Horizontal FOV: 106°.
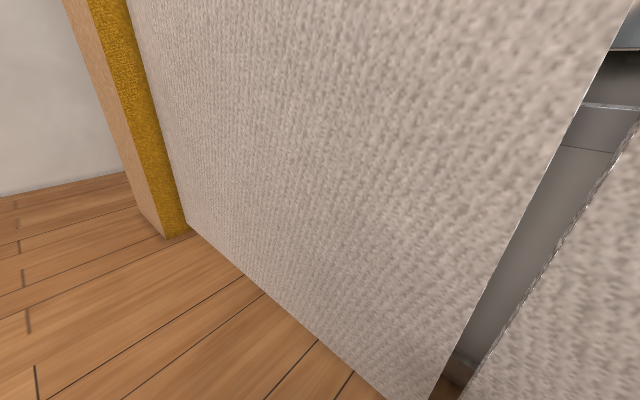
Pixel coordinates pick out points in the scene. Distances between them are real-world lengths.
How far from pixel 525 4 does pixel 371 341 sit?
583 mm

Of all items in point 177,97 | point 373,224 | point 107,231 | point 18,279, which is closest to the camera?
point 373,224

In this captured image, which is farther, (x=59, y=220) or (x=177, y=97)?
(x=59, y=220)

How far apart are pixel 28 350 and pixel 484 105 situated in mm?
1205

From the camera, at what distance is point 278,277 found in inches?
28.30

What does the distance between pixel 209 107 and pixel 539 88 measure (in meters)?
0.670

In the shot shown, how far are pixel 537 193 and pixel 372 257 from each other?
0.989ft

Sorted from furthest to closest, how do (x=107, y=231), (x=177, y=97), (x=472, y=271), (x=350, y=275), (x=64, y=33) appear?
(x=64, y=33)
(x=107, y=231)
(x=177, y=97)
(x=350, y=275)
(x=472, y=271)

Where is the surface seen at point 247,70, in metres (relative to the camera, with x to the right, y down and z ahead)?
(-0.149, -0.266, 0.493)

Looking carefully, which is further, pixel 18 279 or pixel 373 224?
pixel 18 279

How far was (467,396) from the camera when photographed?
0.408m

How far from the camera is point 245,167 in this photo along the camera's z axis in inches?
24.74

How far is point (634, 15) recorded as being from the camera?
260 millimetres

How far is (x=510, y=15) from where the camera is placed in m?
0.224

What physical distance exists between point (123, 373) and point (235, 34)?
879 millimetres

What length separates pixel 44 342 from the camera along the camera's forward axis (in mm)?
699

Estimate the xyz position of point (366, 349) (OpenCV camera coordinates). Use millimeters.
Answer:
(107, 343, 551)

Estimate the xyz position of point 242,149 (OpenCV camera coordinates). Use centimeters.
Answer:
(-19.6, -12.8, 60.8)

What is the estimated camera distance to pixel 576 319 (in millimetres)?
271

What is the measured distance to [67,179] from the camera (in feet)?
5.223

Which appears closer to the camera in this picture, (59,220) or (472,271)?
(472,271)

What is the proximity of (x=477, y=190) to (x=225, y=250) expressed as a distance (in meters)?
0.880

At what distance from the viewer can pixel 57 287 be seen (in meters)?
0.868
